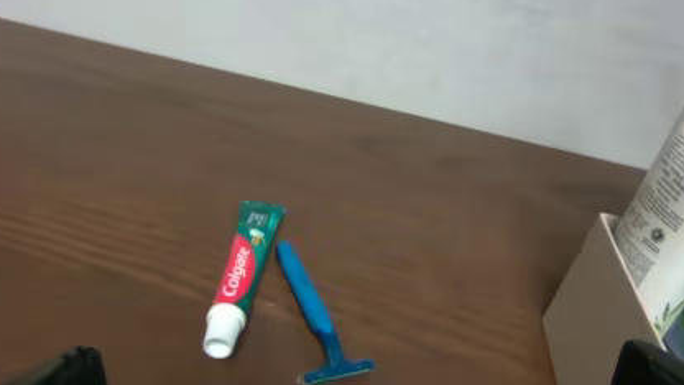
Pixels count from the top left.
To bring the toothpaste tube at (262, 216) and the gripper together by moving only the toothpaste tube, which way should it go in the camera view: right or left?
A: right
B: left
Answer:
A
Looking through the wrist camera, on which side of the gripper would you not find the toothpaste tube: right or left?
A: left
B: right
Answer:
B
